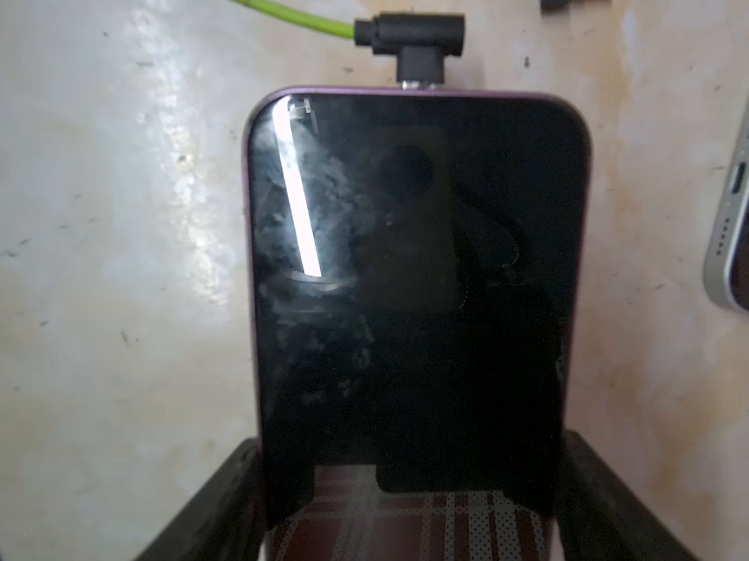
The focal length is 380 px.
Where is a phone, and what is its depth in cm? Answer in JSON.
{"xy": [402, 492], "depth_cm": 8.9}
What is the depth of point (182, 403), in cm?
10.5
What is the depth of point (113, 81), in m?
0.093
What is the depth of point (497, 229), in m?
0.081
